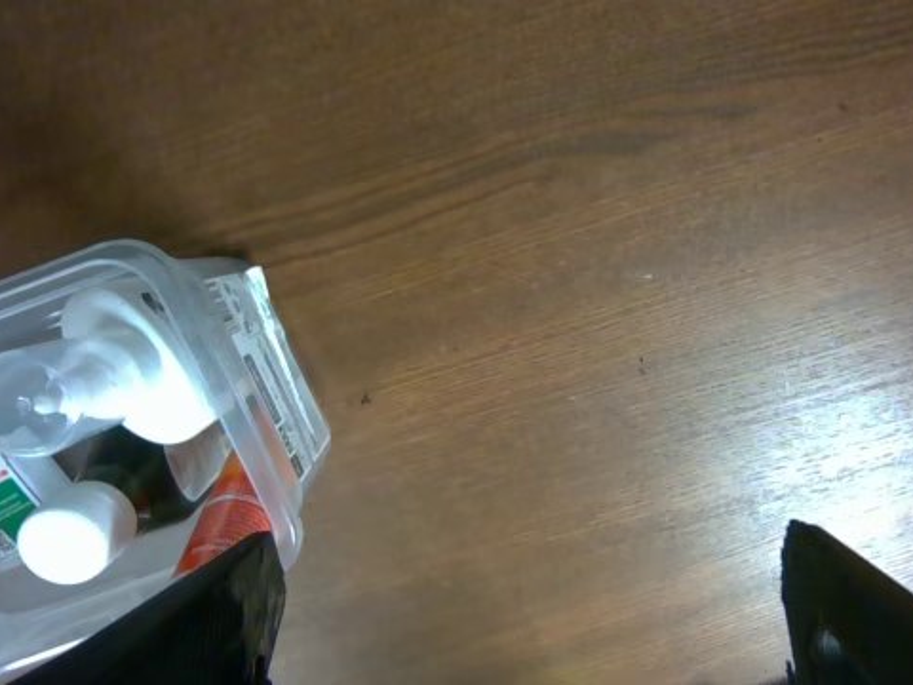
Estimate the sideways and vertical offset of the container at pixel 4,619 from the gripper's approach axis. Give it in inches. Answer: left: 11.1 in, down: 8.3 in
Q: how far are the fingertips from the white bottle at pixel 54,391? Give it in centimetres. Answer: 14.6 cm
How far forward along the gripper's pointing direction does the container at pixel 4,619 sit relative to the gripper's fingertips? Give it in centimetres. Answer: 17.1 cm
